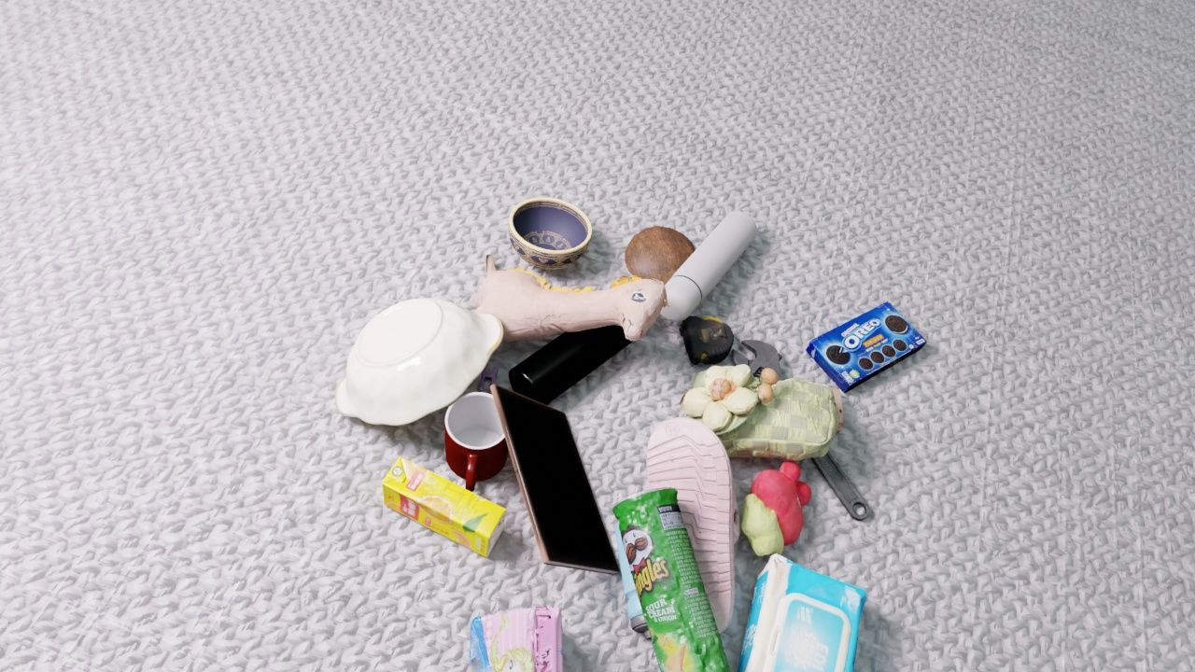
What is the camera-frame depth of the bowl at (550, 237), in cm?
117.3
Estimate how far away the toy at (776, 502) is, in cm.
99.3
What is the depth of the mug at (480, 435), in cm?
97.3
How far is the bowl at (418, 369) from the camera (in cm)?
100.4
